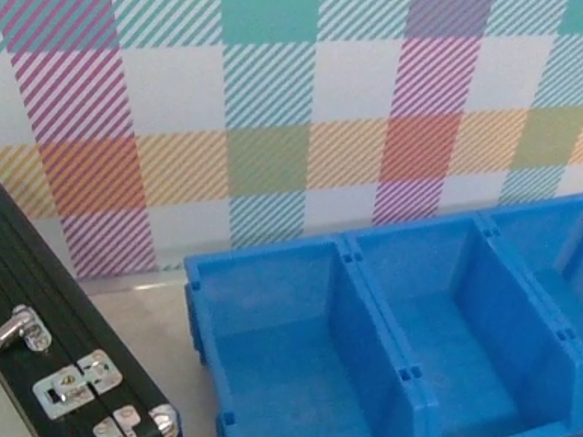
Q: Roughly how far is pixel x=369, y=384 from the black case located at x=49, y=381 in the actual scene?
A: 29 cm
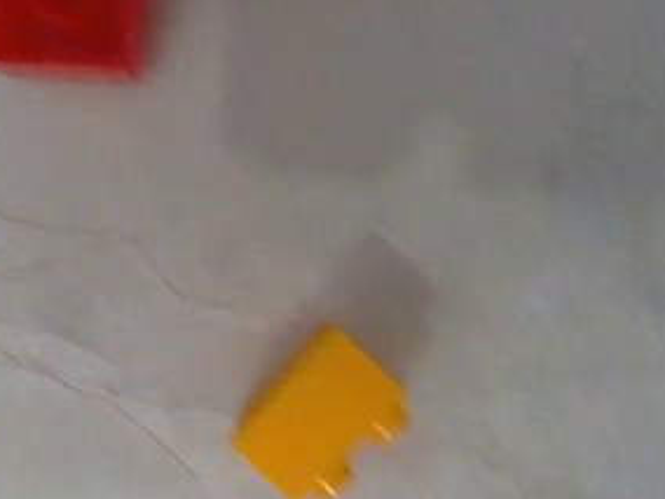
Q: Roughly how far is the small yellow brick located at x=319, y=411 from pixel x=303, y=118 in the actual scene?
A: 7 cm
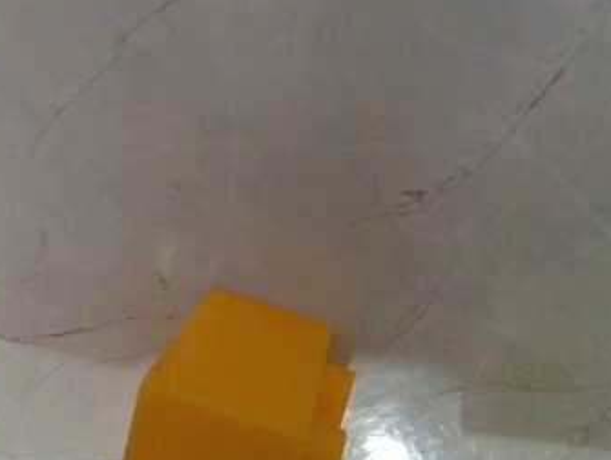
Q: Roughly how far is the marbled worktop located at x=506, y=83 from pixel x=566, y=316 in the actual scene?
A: 3 cm
